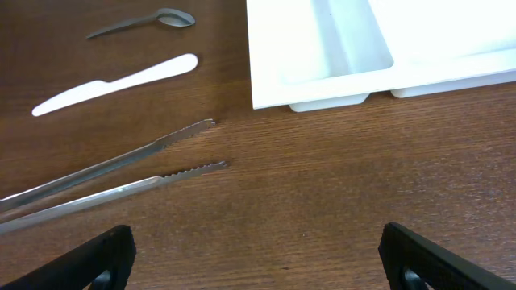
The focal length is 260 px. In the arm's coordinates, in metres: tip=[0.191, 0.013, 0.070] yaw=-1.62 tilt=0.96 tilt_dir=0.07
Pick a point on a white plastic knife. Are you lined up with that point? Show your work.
White plastic knife: pixel (181, 64)
Going straight down, the gripper lands at: (278, 258)
Offset right in the picture ≈ -0.090 m
Offset up in the picture ≈ 0.175 m
Picture right, in the arm's axes = (cos(yaw), sin(yaw)) = (cos(-1.62), sin(-1.62)) = (-0.049, -0.999)
Picture up, in the arm's axes = (-sin(yaw), cos(yaw)) = (0.999, -0.049)
Move = offset right · picture right + offset up · picture up = -0.090 · (-0.049, -0.999) + 0.175 · (0.999, -0.049) = (0.179, 0.081) m
Target = tip + move = (0.191, 0.013) + (0.179, 0.081) = (0.370, 0.094) m
Length of the move = √(0.179² + 0.081²) = 0.196 m
Lined up (within 0.02 m)? 0.196 ≥ 0.02, so no
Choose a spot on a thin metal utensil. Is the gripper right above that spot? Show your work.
Thin metal utensil: pixel (155, 181)
Going straight down, the gripper lands at: (278, 258)
Offset right in the picture ≈ -0.095 m
Offset up in the picture ≈ 0.055 m
Picture right, in the arm's axes = (cos(yaw), sin(yaw)) = (cos(-1.62), sin(-1.62)) = (-0.049, -0.999)
Picture up, in the arm's axes = (-sin(yaw), cos(yaw)) = (0.999, -0.049)
Move = offset right · picture right + offset up · picture up = -0.095 · (-0.049, -0.999) + 0.055 · (0.999, -0.049) = (0.060, 0.092) m
Target = tip + move = (0.191, 0.013) + (0.060, 0.092) = (0.251, 0.105) m
Length of the move = √(0.060² + 0.092²) = 0.110 m
Lined up (within 0.02 m)? 0.110 ≥ 0.02, so no
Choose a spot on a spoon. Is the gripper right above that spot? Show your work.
Spoon: pixel (176, 18)
Going straight down, the gripper lands at: (278, 258)
Offset right in the picture ≈ -0.107 m
Offset up in the picture ≈ 0.244 m
Picture right, in the arm's axes = (cos(yaw), sin(yaw)) = (cos(-1.62), sin(-1.62)) = (-0.049, -0.999)
Picture up, in the arm's axes = (-sin(yaw), cos(yaw)) = (0.999, -0.049)
Move = offset right · picture right + offset up · picture up = -0.107 · (-0.049, -0.999) + 0.244 · (0.999, -0.049) = (0.249, 0.095) m
Target = tip + move = (0.191, 0.013) + (0.249, 0.095) = (0.440, 0.108) m
Length of the move = √(0.249² + 0.095²) = 0.267 m
Lined up (within 0.02 m)? 0.267 ≥ 0.02, so no
